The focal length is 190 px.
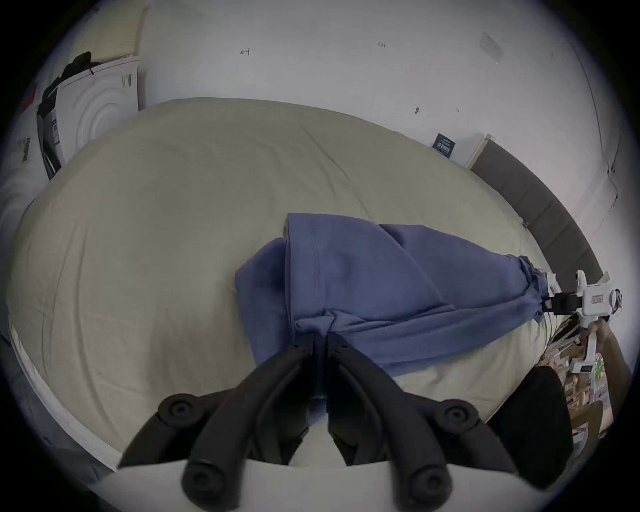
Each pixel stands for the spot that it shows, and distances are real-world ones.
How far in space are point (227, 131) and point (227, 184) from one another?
0.216 meters

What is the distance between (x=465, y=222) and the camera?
1.068ft

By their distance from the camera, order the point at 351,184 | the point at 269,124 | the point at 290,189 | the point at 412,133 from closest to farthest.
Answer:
the point at 290,189
the point at 351,184
the point at 269,124
the point at 412,133

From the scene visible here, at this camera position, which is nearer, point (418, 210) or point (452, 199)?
point (418, 210)

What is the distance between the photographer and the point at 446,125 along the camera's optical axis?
2.744 feet

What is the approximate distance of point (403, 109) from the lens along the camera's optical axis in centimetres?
79.3

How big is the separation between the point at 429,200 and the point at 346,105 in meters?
0.838

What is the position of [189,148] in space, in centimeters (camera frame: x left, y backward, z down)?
(22.1, -23.4, -18.2)

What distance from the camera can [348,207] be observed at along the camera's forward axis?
0.730 feet

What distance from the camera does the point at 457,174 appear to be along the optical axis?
630 millimetres

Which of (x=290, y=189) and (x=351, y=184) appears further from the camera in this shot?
(x=351, y=184)

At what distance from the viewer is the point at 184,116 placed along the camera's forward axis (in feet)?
1.170

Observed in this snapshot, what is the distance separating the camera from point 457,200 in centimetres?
39.7

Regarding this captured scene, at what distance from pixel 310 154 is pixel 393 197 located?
0.158 metres

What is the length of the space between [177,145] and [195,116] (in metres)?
0.251

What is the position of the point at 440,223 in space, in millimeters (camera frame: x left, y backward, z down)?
(-202, -274, -56)

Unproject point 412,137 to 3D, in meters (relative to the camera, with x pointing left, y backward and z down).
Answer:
(-0.571, -0.928, -0.741)

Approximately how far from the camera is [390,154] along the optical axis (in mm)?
450

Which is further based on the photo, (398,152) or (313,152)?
(398,152)

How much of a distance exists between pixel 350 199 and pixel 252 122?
1.156 ft

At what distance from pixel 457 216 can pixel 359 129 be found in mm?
478

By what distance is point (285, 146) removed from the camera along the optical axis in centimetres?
29.5

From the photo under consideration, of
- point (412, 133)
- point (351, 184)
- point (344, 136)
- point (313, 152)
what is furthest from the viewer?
point (412, 133)
